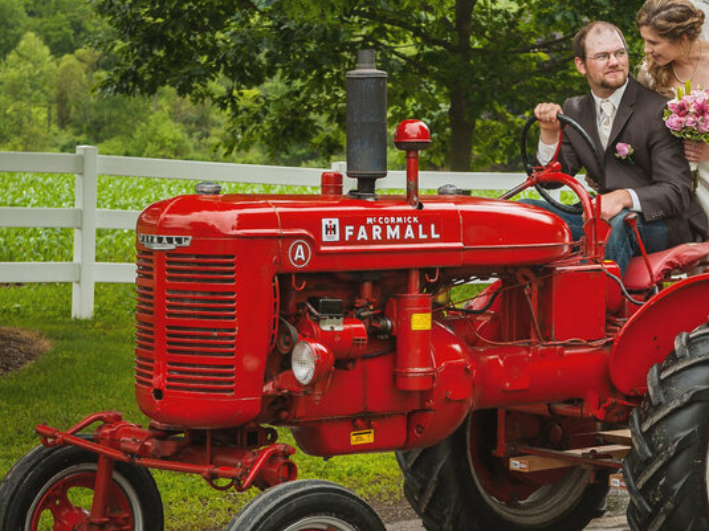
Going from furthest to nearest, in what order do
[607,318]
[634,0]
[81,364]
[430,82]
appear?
[430,82] → [634,0] → [81,364] → [607,318]

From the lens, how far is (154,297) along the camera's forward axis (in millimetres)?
4879

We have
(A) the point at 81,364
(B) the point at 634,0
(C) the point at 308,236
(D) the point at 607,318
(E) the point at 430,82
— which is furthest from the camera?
(E) the point at 430,82

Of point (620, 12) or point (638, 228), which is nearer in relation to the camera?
point (638, 228)

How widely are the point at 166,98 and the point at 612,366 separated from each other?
69234 millimetres

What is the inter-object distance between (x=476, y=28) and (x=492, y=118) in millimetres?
2095

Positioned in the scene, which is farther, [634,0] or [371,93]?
[634,0]

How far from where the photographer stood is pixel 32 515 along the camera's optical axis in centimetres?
514

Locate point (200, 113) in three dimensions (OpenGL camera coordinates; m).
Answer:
(-7.56, 7.55, -75.15)

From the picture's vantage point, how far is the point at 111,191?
2329 centimetres

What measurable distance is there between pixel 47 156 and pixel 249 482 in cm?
815

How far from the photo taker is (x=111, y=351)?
449 inches

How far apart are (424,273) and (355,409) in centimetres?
56

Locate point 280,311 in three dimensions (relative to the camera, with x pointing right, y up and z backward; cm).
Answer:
(-23, -15, -480)

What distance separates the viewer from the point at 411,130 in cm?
494

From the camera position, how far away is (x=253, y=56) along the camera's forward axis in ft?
63.5

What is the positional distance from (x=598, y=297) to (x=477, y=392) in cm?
68

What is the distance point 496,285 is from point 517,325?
17cm

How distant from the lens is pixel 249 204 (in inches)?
188

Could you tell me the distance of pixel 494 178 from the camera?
14.7 m

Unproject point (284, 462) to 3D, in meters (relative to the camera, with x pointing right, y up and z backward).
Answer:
(-0.21, -0.61, -4.69)

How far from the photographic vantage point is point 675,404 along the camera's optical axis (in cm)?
510

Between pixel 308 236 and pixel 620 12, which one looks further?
pixel 620 12
